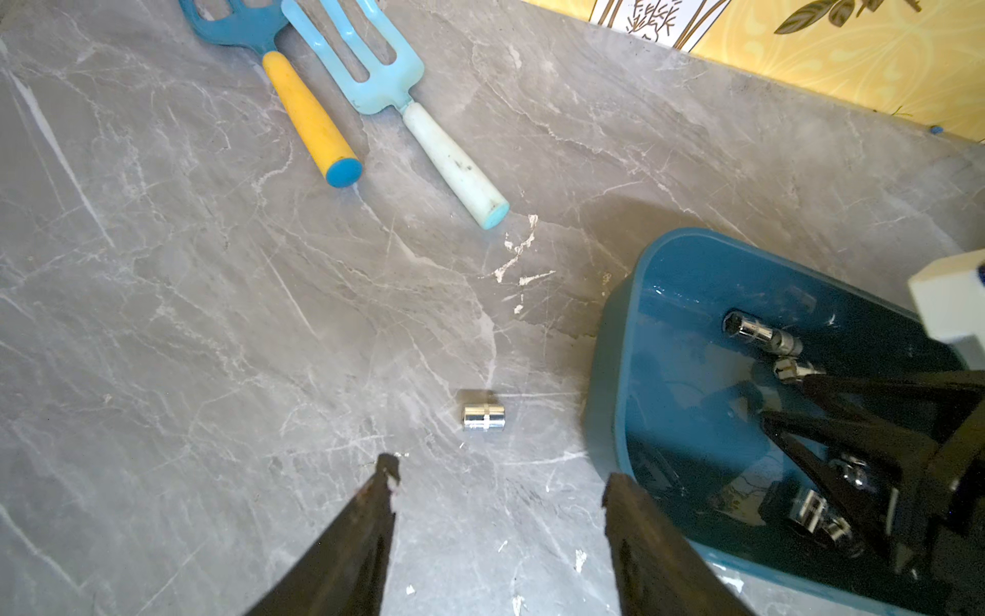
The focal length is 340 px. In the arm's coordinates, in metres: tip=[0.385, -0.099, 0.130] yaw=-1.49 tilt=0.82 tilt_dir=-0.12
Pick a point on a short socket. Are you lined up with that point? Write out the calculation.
Short socket: pixel (483, 417)
Where the gripper would land, going straight down: (453, 457)
Error right in the image ≈ 0.017 m
Error up in the image ≈ 0.022 m
Image right, in the arm's axes = (cos(yaw), sin(yaw)) = (cos(-1.49), sin(-1.49)) = (0.081, -0.997)
Image up, in the arm's axes = (-sin(yaw), cos(yaw)) = (0.997, 0.081)
Move = error right * image right + error up * image up = 0.017 * (0.081, -0.997) + 0.022 * (0.997, 0.081) = (0.023, -0.015) m
Target = tip + move = (0.385, -0.099) + (0.023, -0.015) = (0.408, -0.114) m
Length of the move = sqrt(0.023^2 + (-0.015)^2) = 0.027 m
Lined up (within 0.02 m)? 0.027 >= 0.02, so no
